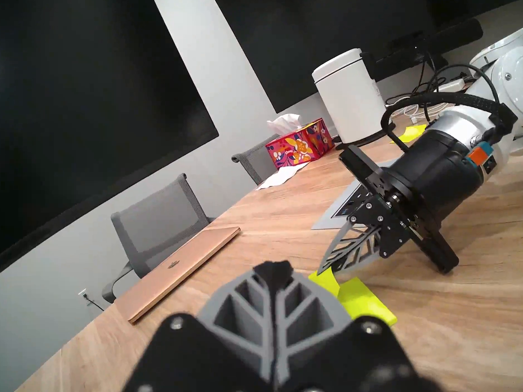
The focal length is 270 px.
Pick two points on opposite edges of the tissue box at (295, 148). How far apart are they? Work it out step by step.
Actual size ≈ 25.1 cm
Edge pixels: (271, 160), (329, 133)
Apparent size = √((329 - 271)² + (160 - 133)²) = 64 px
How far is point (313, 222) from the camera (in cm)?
50.2
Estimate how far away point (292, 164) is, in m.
1.04
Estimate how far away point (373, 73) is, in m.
1.06
